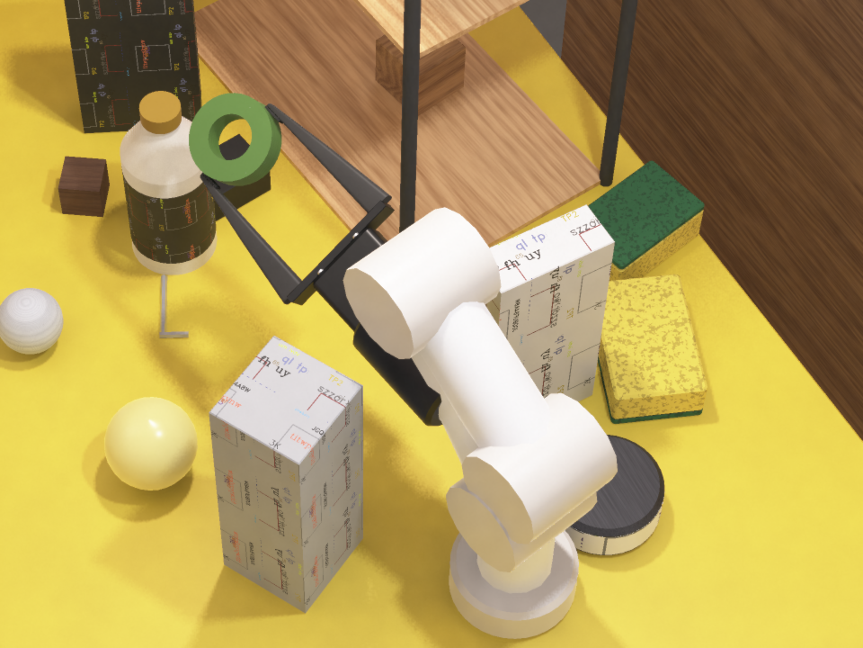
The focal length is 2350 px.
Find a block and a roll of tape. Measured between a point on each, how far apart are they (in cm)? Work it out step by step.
Block: at (84, 186), depth ≈ 181.9 cm
Roll of tape: at (211, 130), depth ≈ 161.1 cm
Gap across the image ≈ 12.1 cm
Depth gap = 181.9 - 161.1 = 20.8 cm
Distance = sqrt(gap across the image^2 + depth gap^2) = sqrt(12.1^2 + 20.8^2) = 24.1 cm
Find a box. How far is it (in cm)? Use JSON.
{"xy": [289, 472], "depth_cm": 149.9}
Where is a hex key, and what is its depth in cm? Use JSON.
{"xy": [164, 313], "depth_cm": 178.7}
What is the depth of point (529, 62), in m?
1.946
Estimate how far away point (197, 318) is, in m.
1.790
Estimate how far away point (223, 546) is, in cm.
164.6
